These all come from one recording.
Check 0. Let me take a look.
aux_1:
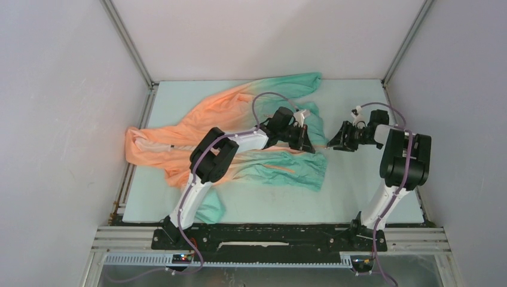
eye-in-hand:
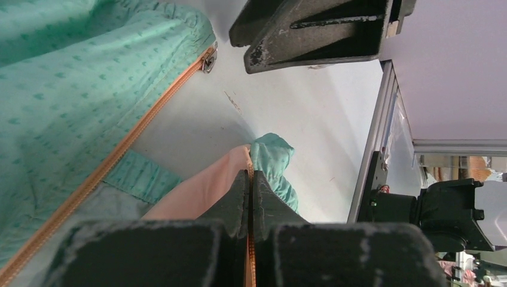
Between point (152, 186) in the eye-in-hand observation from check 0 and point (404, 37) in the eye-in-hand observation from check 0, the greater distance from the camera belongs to point (404, 37) in the eye-in-hand observation from check 0.
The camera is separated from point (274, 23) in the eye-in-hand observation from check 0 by 13.9 centimeters.
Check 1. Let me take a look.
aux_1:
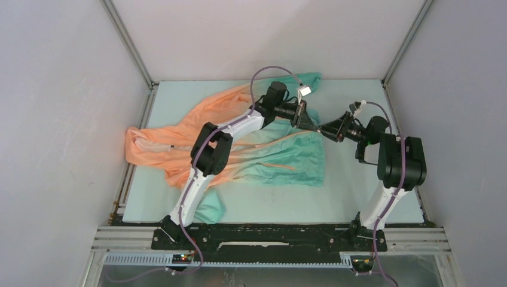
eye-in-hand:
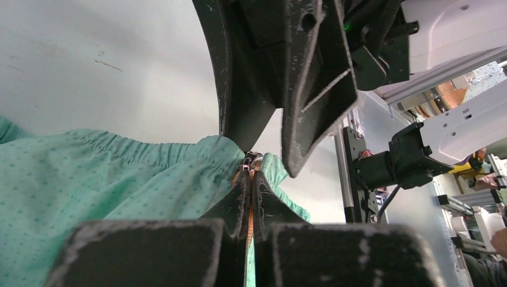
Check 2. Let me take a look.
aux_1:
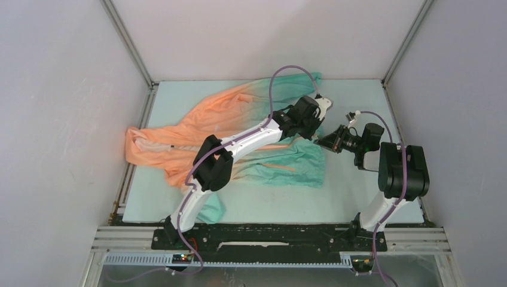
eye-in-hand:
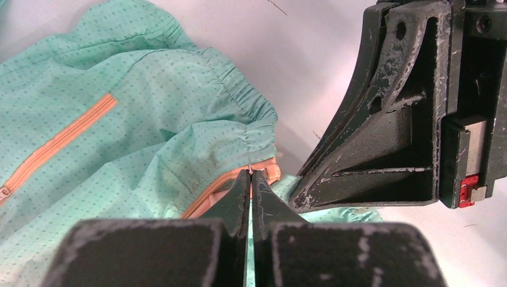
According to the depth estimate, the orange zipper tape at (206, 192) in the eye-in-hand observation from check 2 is 20.1 centimeters from the camera.
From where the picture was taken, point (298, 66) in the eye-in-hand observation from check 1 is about 12.7 centimeters away.
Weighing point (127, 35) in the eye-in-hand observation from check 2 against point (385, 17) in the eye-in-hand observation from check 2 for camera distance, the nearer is point (385, 17) in the eye-in-hand observation from check 2.
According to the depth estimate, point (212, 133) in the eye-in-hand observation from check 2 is 19.9 centimeters from the camera.
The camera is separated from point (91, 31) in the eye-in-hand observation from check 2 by 21.5 centimeters.
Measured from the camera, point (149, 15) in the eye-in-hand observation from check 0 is 12.8 centimeters away.
